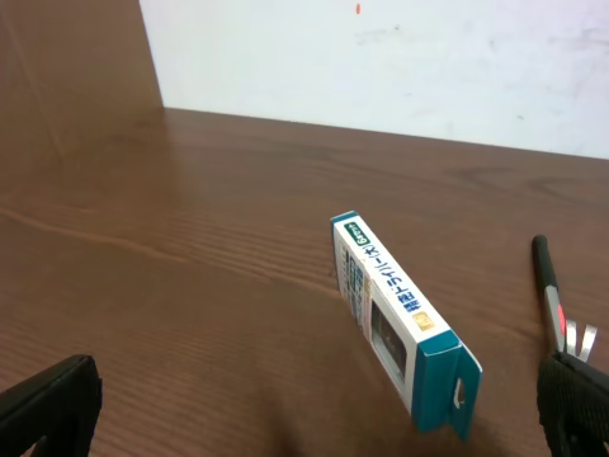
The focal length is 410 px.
(1) Where in the image do you see a blue-and-white box, and how far from the camera (in inches)?
Solution: 401,319, 8.6 inches
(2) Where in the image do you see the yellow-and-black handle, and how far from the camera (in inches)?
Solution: not visible
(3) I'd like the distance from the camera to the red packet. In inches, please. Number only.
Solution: can't see any red packet
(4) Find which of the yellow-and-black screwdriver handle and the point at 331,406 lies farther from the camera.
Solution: not in the image
